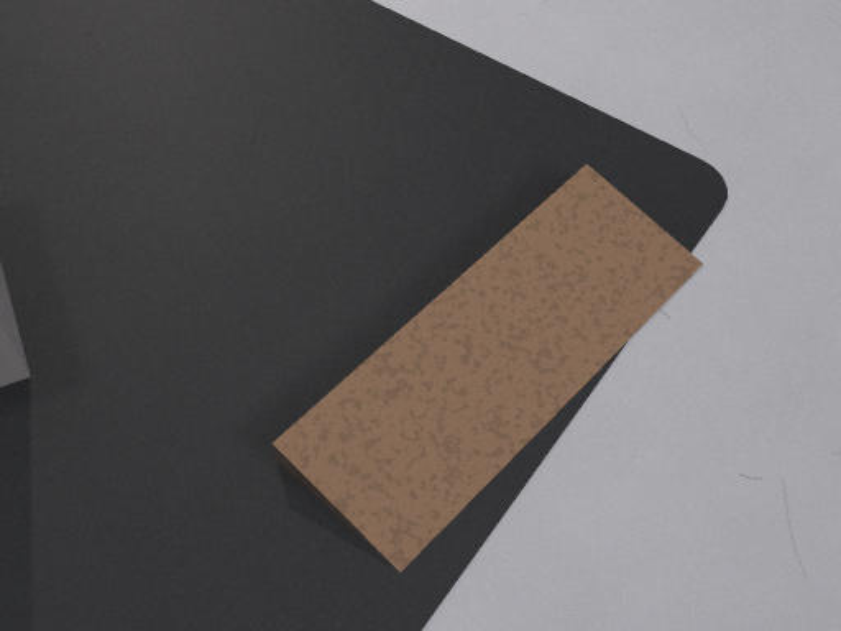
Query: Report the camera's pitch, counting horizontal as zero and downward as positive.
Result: 56 degrees
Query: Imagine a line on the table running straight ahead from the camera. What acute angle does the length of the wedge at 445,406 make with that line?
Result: 43 degrees
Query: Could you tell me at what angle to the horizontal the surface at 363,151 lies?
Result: 0 degrees
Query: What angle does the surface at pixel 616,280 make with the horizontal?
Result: 12 degrees
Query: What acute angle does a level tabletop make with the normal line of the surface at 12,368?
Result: 0 degrees
